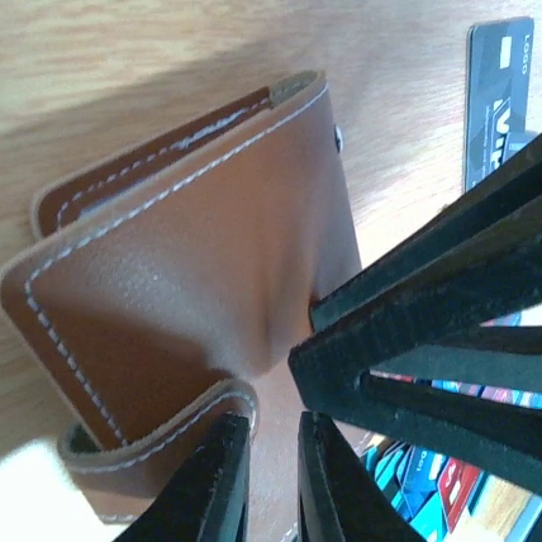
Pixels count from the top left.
EE vertical move in image to aim at the black VIP card at [500, 46]: Up.
TCP lateral offset to the black VIP card at [500, 46]: 8.3 cm to the right.
forward fingertip travel left to the black VIP card at [500, 46]: 13.1 cm.
